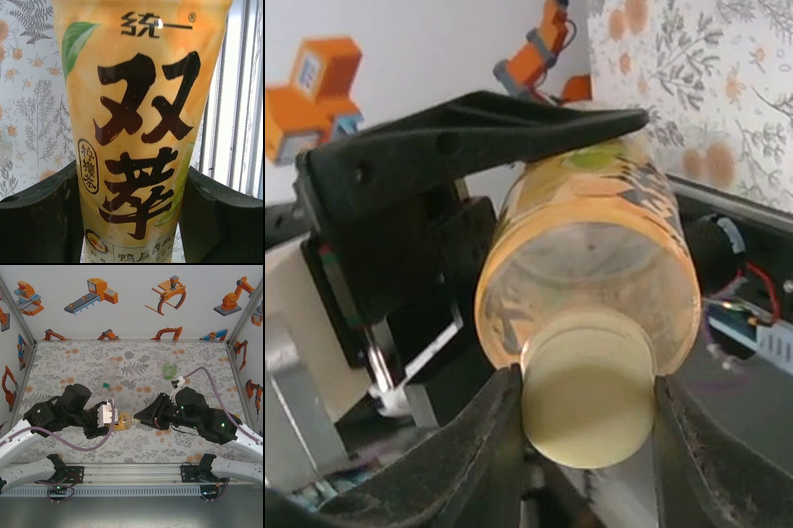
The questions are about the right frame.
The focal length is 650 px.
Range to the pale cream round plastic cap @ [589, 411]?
138 mm

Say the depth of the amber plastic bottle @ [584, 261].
170 mm

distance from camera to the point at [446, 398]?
236 mm

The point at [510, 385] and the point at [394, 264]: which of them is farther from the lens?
The point at [394, 264]

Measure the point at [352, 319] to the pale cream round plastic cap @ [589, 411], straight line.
121 mm

